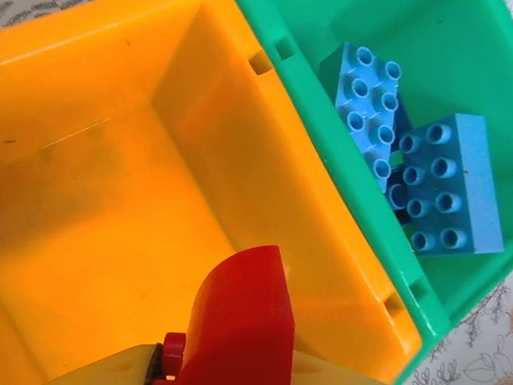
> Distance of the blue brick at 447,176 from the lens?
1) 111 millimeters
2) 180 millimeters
2
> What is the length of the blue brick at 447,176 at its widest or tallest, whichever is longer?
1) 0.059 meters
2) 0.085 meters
1
